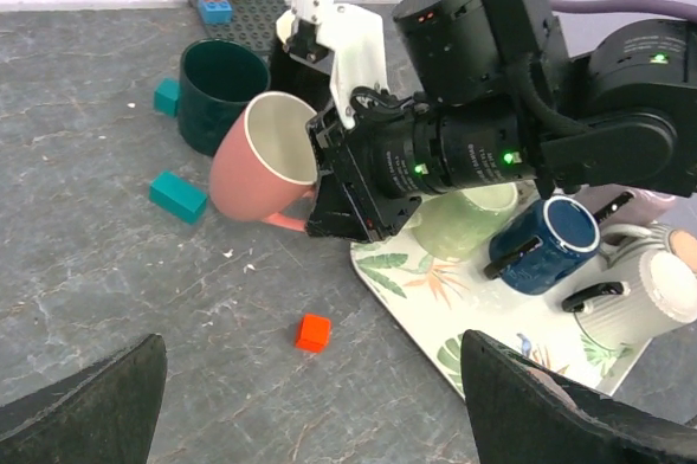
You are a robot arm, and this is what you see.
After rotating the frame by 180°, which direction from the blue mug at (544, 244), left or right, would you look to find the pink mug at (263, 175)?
Right.
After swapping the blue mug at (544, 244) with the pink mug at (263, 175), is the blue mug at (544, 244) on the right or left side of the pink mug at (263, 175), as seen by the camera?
Left.
